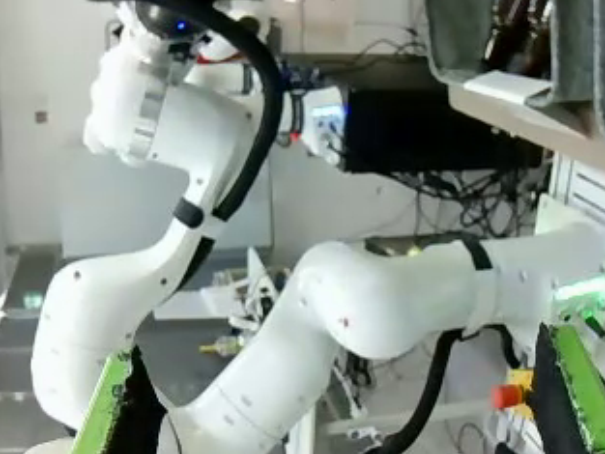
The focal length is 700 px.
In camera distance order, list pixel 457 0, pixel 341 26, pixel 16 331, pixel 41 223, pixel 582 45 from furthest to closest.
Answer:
pixel 41 223, pixel 16 331, pixel 341 26, pixel 457 0, pixel 582 45

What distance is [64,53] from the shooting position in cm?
538.4

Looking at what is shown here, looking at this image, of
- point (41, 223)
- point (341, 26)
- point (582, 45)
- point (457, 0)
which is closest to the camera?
point (582, 45)

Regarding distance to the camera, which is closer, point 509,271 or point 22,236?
point 509,271

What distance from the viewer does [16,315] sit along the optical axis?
491.2 cm

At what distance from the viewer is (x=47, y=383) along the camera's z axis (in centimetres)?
69.4

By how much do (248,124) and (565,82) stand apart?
34.8cm

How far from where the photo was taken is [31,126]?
18.224 feet

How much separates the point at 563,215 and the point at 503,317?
196 millimetres

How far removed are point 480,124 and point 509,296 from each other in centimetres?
115.7

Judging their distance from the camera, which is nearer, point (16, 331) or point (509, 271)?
point (509, 271)

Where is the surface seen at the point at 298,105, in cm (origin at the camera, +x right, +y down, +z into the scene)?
(-1.2, -34.6, 198.6)

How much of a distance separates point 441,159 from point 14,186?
15.590 ft

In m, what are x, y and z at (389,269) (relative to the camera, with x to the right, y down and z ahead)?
(0.096, 0.047, 0.774)

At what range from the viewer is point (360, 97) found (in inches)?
72.68

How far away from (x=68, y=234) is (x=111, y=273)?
547.7cm

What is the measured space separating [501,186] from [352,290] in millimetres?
1878

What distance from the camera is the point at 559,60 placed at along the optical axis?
1.952 feet

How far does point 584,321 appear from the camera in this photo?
2.861 ft

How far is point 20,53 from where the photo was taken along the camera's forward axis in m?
5.312

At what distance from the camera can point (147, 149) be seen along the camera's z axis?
76.6cm

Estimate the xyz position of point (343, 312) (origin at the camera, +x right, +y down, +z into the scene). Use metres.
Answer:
(0.042, 0.090, 0.738)
